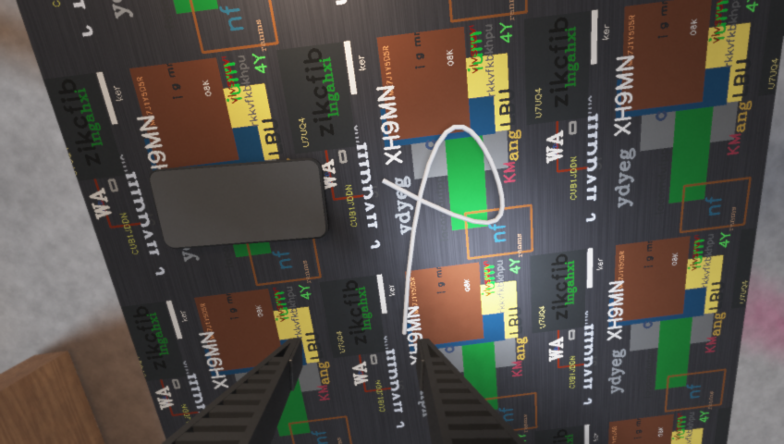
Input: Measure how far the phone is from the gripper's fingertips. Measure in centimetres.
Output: 16.2 centimeters
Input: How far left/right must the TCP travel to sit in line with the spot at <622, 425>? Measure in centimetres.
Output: 26.6 centimeters right
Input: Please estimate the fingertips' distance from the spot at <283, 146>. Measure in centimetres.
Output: 17.4 centimeters
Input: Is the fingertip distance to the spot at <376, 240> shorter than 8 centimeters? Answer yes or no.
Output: no
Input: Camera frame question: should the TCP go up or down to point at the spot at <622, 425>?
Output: down
